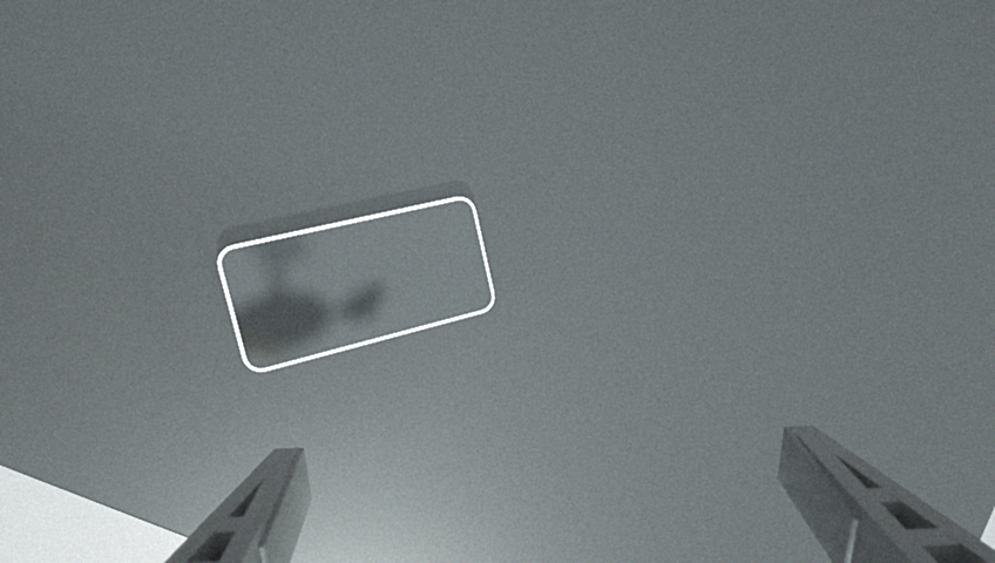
Q: What horizontal-and-vertical displacement aligns the gripper with the spot at pixel (88, 177) in cm? Just the number. Count left and up as positive.
A: 22.1, 0.3
Q: Fingertips: closer than 60 cm to the phone? Yes or no?
A: Yes.
Q: In image terms, is the spot at pixel (108, 355) left of the end effector? Yes or no?
A: Yes.
